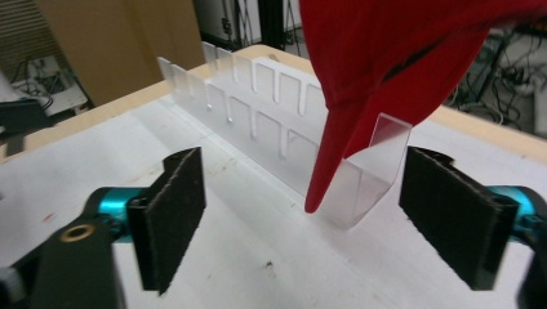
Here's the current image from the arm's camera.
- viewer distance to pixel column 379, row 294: 18 centimeters
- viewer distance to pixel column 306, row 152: 21 centimeters
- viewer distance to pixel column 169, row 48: 168 centimeters
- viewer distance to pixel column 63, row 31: 135 centimeters
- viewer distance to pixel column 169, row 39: 166 centimeters
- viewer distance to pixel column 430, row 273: 19 centimeters
